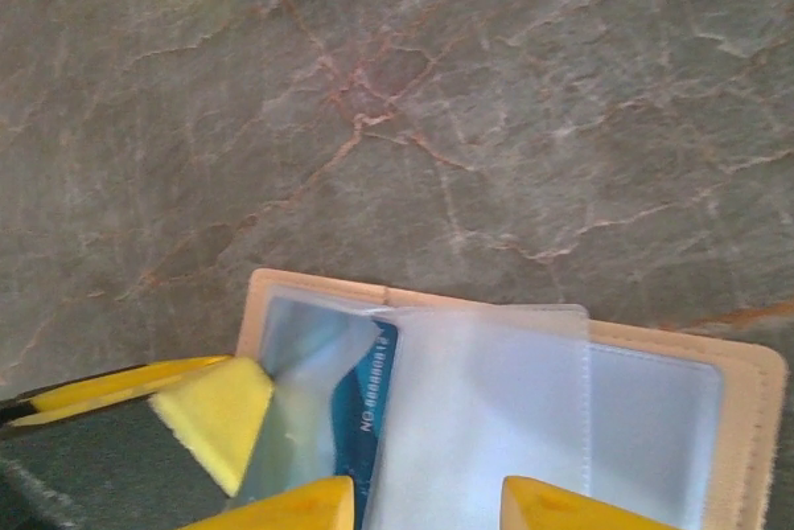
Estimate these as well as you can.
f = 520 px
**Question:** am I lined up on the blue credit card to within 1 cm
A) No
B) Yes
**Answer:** A

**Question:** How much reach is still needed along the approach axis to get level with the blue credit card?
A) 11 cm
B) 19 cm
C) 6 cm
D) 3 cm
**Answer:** C

